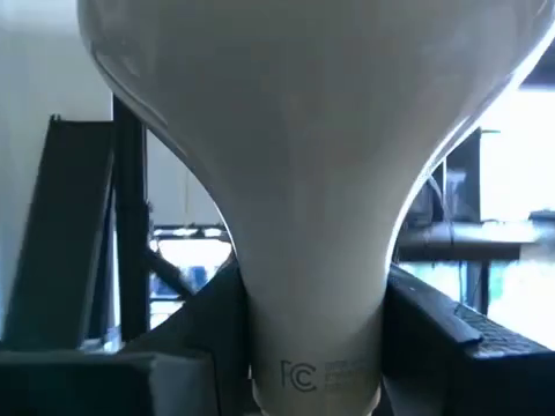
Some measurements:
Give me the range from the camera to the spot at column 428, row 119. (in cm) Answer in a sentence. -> The spot at column 428, row 119 has a depth from the camera of 6.9 centimetres.
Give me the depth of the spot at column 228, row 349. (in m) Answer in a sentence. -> The estimated depth of the spot at column 228, row 349 from the camera is 0.070 metres.
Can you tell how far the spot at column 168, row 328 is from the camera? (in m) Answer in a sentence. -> Measured from the camera, the spot at column 168, row 328 is 0.065 metres away.
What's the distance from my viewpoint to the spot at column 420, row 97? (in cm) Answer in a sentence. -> The spot at column 420, row 97 has a depth from the camera of 6.7 centimetres.
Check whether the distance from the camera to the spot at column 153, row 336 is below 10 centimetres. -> yes
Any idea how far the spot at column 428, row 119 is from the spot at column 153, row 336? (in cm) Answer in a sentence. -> Measured point to point, the spot at column 428, row 119 and the spot at column 153, row 336 are 6.2 centimetres apart.
